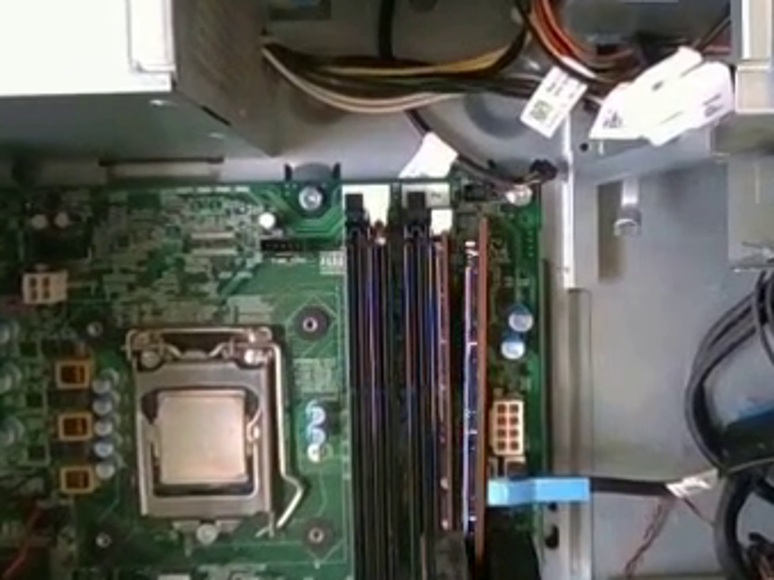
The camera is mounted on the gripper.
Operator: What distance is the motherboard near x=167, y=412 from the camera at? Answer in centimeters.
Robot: Close to 31.0 cm.
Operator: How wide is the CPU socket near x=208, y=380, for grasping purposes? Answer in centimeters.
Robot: roughly 4.9 cm
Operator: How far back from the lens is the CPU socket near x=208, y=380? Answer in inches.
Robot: Somewhere near 12.2 in.
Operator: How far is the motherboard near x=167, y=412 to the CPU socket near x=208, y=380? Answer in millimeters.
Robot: Somewhere around 18 mm.
